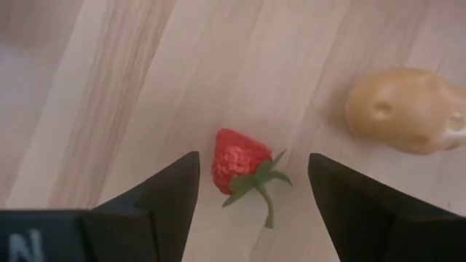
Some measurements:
Which horizontal direction in the camera image points from the red strawberry at x=234, y=161 toward the tan potato: left or right?
A: left
B: right
Answer:
B: right
If a gradient fades the image to black at its top edge, which of the red strawberry at x=234, y=161 or the tan potato would be dimmed more?
A: the tan potato
B: the red strawberry
Answer:
A: the tan potato
Reading this image like a line of English text, which would you reach first, the red strawberry at x=234, y=161 or the tan potato?
A: the tan potato
B: the red strawberry
Answer:
B: the red strawberry
